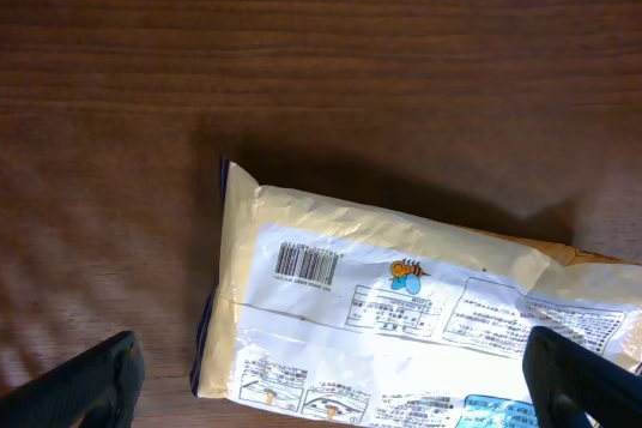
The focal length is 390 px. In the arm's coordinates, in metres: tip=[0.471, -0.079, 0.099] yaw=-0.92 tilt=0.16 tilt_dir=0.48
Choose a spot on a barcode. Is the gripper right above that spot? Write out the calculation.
Barcode: pixel (304, 261)
Spot straight below the gripper: (330, 243)
Error right in the picture ≈ -0.011 m
Error up in the picture ≈ -0.008 m
Picture right, in the arm's axes = (cos(yaw), sin(yaw)) = (cos(-0.92), sin(-0.92)) = (0.606, -0.796)
Picture up, in the arm's axes = (-sin(yaw), cos(yaw)) = (0.796, 0.606)
Move = error right × picture right + error up × picture up = -0.011 × (0.606, -0.796) + (-0.008) × (0.796, 0.606) = (-0.013, 0.004) m
Target = tip + move = (0.471, -0.079) + (-0.013, 0.004) = (0.458, -0.075) m
Distance to move = √((-0.013)² + 0.004²) = 0.014 m
Lined up (within 0.02 m)? 0.014 < 0.02, so yes
